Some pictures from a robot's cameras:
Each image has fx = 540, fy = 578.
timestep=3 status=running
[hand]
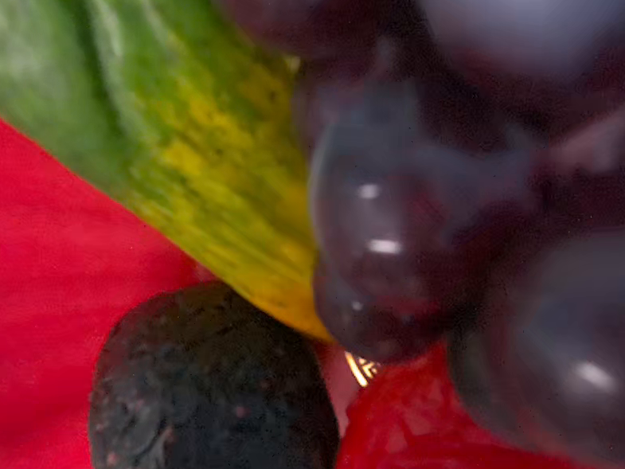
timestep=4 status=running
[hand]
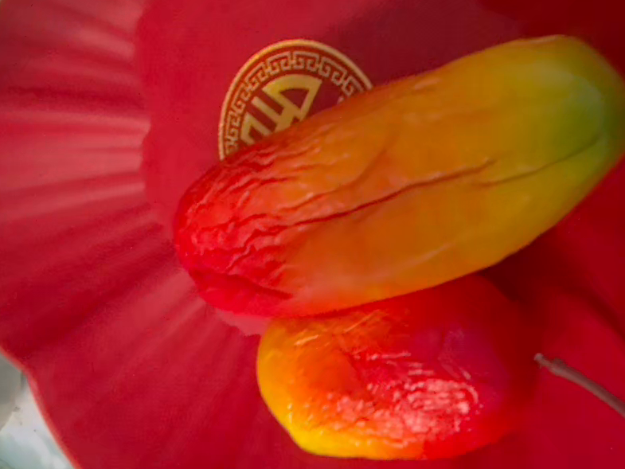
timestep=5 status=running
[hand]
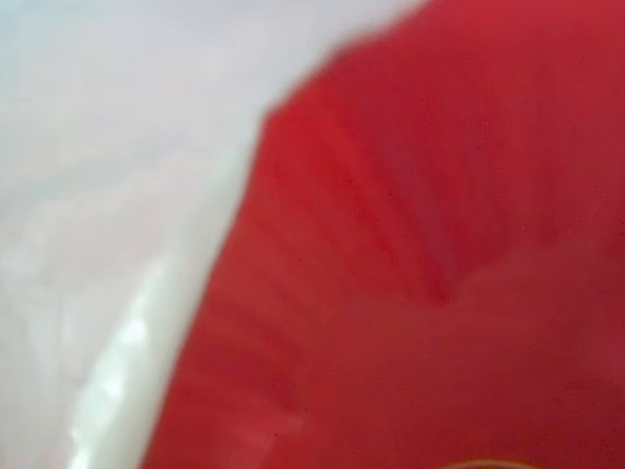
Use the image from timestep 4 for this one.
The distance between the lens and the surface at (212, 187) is 14 cm.
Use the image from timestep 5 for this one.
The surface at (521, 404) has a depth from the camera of 10 cm.
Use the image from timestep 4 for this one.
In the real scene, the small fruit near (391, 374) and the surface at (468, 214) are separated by 4 cm, point to point.
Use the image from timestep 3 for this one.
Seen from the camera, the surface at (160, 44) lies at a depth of 6 cm.
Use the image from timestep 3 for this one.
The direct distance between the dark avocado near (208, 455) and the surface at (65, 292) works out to 6 cm.
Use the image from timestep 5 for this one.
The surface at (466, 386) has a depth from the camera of 11 cm.
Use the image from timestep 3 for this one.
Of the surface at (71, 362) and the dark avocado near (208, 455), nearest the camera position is the dark avocado near (208, 455).
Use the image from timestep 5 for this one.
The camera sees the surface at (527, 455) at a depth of 10 cm.
